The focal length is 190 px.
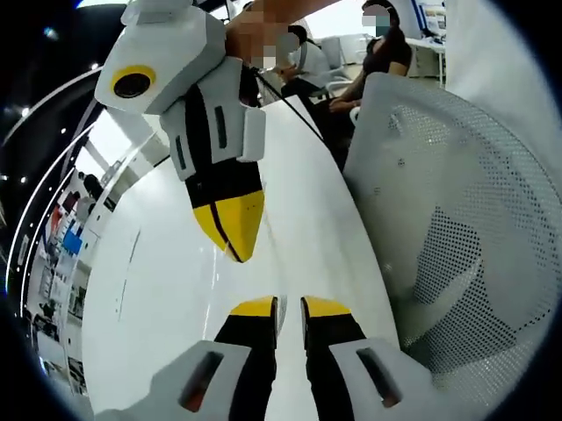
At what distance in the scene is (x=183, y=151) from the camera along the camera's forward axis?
4.52 inches

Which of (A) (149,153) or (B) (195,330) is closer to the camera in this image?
(B) (195,330)

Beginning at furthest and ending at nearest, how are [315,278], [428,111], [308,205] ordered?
[308,205]
[315,278]
[428,111]

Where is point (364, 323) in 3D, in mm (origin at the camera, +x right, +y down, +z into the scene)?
(82, 117, 156)

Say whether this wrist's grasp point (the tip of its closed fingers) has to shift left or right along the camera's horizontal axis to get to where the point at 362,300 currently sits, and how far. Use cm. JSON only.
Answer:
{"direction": "right", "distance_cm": 8.4}

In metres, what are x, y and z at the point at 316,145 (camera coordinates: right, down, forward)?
(0.062, -0.136, 0.360)

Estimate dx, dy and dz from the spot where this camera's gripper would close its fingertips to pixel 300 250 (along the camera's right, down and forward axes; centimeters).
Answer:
(2.1, 0.0, 11.3)

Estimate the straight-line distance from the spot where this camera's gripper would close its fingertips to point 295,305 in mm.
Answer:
94

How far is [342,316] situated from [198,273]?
265 millimetres

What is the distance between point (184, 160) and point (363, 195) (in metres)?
0.227

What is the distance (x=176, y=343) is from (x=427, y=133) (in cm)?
43.7

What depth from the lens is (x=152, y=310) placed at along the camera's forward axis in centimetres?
25.7

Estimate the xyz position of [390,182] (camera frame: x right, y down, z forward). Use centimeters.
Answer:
(12.3, -3.4, 19.3)

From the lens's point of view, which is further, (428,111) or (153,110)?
(428,111)

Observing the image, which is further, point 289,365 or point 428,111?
point 289,365

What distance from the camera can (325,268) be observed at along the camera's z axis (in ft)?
0.692

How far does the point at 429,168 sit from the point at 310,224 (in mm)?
170

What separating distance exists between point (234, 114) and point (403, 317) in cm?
23.7

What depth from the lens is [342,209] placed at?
0.251 meters

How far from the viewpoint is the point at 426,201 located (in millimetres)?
144

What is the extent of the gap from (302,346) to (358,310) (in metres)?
0.072

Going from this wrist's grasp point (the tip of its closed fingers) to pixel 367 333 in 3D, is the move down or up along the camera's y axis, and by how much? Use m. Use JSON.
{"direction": "down", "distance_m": 0.076}

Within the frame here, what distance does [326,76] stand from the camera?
48.73 inches

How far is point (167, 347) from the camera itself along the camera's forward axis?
0.202 metres

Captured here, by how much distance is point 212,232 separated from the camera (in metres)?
0.129

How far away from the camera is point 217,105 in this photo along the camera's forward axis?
3.56 inches

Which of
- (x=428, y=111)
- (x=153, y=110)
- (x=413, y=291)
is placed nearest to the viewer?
(x=153, y=110)
